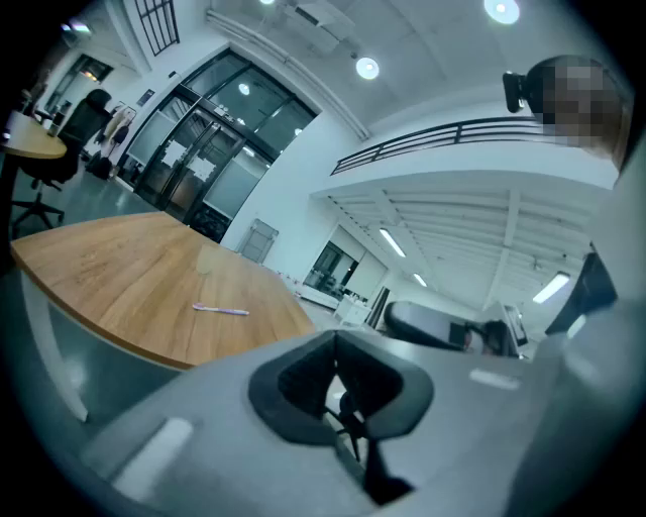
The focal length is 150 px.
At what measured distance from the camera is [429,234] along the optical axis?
250.1 cm

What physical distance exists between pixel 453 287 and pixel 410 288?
1.83m

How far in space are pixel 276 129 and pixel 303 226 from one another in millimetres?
2477

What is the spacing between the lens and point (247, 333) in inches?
13.94

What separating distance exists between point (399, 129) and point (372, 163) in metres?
1.65

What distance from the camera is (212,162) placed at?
2.42 meters

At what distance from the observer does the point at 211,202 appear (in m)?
2.67

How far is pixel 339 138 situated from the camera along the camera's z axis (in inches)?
132.49

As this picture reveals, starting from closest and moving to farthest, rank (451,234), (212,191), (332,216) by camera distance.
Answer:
(451,234) → (212,191) → (332,216)

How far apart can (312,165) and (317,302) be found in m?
3.78

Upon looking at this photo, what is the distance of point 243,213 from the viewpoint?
284.4cm

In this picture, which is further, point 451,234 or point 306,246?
point 306,246

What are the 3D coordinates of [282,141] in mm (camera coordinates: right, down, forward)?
(-1079, -2748, 3030)

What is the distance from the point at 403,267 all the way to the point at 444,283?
1.50 meters

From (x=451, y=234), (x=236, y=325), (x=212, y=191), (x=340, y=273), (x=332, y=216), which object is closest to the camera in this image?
(x=236, y=325)

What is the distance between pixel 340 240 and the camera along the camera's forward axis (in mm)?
4545

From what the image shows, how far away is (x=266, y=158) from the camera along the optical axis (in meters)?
2.97

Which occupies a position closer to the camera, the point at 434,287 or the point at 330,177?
the point at 330,177

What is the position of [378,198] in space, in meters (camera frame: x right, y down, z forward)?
(0.783, -0.915, 2.212)

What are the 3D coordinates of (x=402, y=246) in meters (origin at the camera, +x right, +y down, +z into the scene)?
(1.856, -0.257, 3.554)

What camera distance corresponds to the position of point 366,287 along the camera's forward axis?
5.66 meters

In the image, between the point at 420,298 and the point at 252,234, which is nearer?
the point at 252,234

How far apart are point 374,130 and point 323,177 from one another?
1.87 metres
